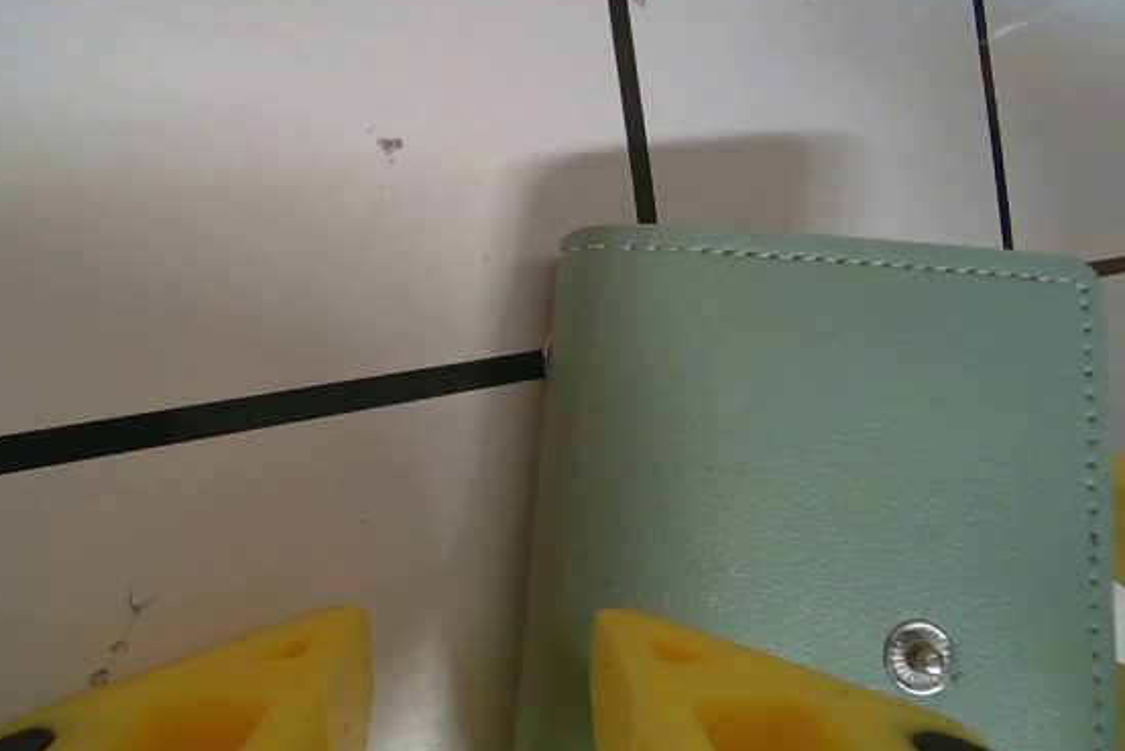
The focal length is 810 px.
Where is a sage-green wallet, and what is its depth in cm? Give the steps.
Location: (820, 440)
Edges: (535, 531), (1109, 527)
Span in pixels = sqrt((1109 - 535)^2 + (531 - 527)^2) = 574 px
Real span: about 7.3 cm
Depth = focal length * real span / span in pixels = 810 * 7.3 / 574 = 10.3 cm
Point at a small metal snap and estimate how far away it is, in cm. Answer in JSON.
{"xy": [918, 648], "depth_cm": 9.8}
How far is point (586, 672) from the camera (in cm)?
9.6
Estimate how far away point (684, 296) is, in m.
0.101
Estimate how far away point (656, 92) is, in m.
0.127
